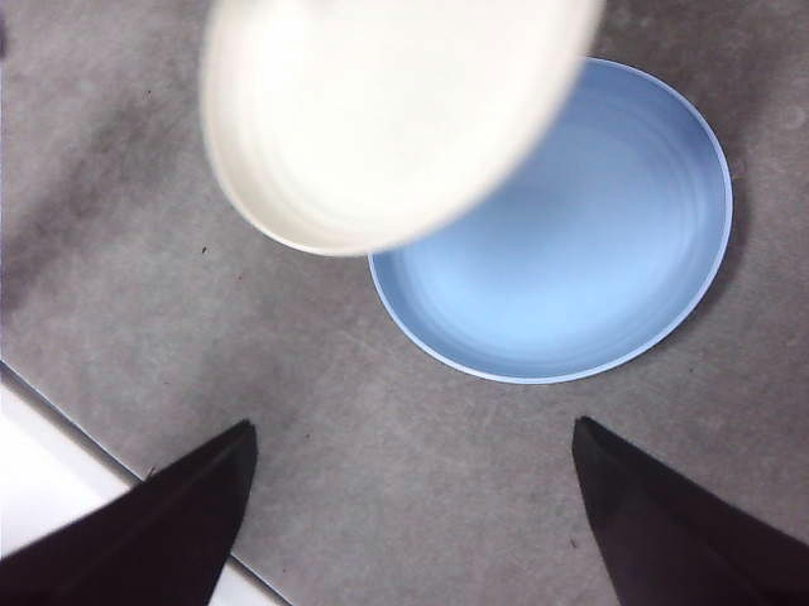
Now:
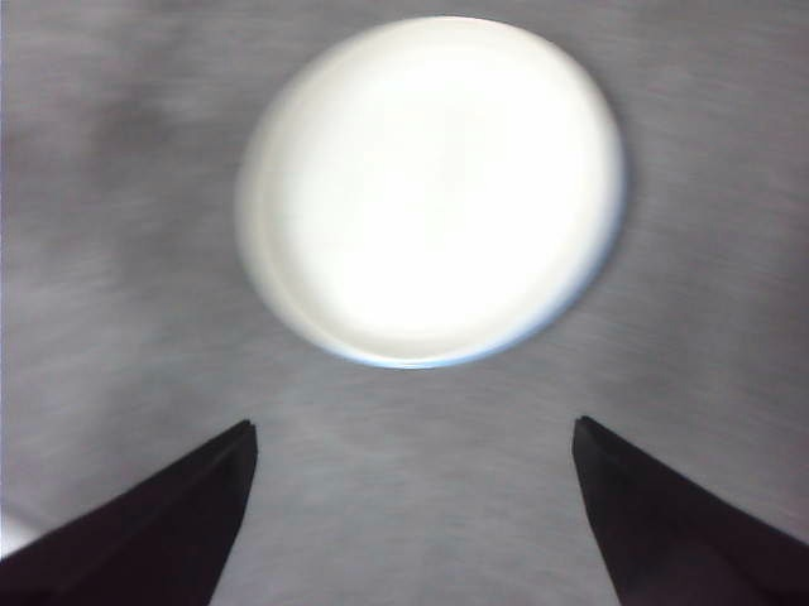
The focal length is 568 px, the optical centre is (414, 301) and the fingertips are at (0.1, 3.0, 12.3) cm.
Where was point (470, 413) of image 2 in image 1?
[551, 436]
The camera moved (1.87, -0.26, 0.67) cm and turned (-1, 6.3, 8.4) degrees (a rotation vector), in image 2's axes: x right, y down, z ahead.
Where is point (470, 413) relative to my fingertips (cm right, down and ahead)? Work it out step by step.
Match in image 1: (551, 436)
Lens distortion: small
Without the rotation = (551, 436) rotated by (1, -6.3, -8.4) degrees = (503, 406)
Shift in x = 503 - 470 = 33 px
Pixels from centre = 503 - 414 = 89 px
Depth = (focal length · move right - pixels from centre · move ahead) / shift = (568 · 1.87 - 89 · 0.67) / 33 = (1062.16 - 59.63) / 33 = 1002.53 / 33 = 30.4 cm
Right of the camera = (x - centre x) · depth / focal length = (470 - 414) · 30.4 / 568 = 3.0 cm
Down from the camera = (y - centre y) · depth / focal length = (413 - 301) · 30.4 / 568 = 6.0 cm
From the fingertips = (right, down, depth) - fingertips = (3.0, 6.0, 30.4) - (0.1, 3.0, 12.3) = (2.9, 3.0, 18.1) cm
Between the fingers? no
